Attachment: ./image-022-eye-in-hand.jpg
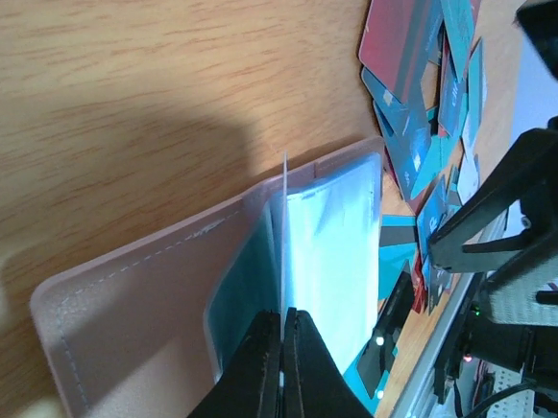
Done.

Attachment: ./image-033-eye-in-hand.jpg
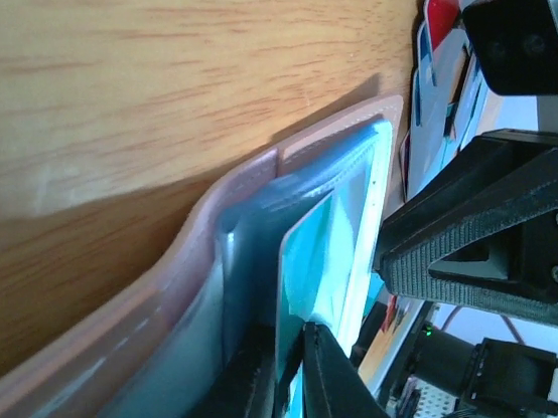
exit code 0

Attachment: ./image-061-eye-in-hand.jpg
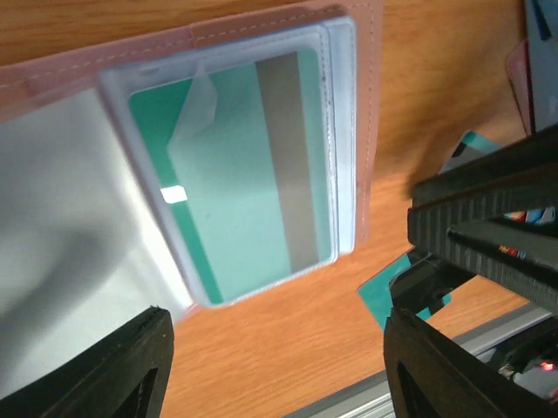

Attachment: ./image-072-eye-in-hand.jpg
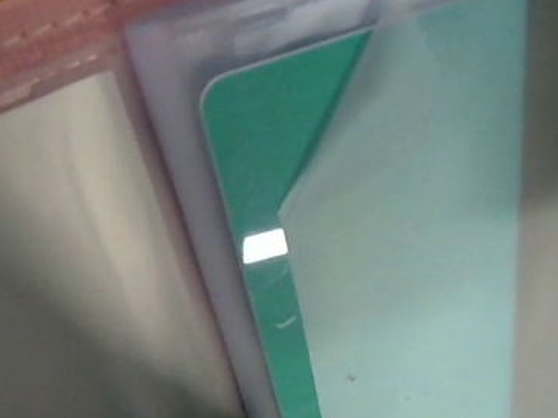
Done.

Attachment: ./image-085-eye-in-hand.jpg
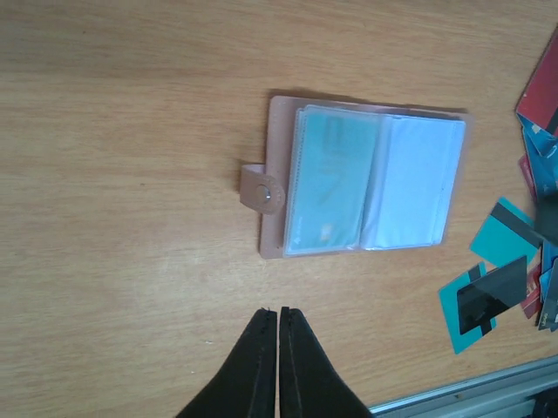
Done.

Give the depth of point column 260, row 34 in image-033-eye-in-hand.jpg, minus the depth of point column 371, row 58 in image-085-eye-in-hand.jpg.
-15.1 cm.

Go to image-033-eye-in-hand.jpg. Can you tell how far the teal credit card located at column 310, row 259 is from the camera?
Approximately 9.5 cm.

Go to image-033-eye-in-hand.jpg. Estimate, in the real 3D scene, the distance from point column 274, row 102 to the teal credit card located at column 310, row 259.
Approximately 3.9 cm.

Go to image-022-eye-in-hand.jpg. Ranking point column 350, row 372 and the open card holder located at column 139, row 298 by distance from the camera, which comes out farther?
Point column 350, row 372.

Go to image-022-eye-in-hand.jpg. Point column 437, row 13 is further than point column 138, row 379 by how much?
Approximately 12.0 cm.

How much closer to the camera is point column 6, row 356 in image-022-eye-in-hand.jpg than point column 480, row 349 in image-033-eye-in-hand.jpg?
35.1 cm.

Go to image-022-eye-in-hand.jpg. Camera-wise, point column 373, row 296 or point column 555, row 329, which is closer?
Point column 373, row 296.

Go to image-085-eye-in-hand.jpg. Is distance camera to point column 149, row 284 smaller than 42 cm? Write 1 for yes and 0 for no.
1

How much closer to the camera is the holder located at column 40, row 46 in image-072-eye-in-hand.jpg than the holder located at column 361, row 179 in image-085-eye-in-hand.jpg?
17.1 cm.

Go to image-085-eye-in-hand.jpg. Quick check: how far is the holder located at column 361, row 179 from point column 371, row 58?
Approximately 7.7 cm.

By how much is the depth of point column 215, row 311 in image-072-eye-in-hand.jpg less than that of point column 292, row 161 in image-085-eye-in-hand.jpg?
14.1 cm.

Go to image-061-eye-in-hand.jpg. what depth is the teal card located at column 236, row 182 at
Approximately 11.1 cm.

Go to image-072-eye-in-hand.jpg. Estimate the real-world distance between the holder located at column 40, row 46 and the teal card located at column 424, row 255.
Approximately 4.7 cm.

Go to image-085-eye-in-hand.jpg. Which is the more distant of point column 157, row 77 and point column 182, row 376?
Point column 182, row 376.

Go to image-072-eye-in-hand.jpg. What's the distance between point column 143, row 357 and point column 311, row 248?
Approximately 2.5 cm.

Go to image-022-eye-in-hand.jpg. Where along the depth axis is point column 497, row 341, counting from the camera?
Approximately 42.9 cm.

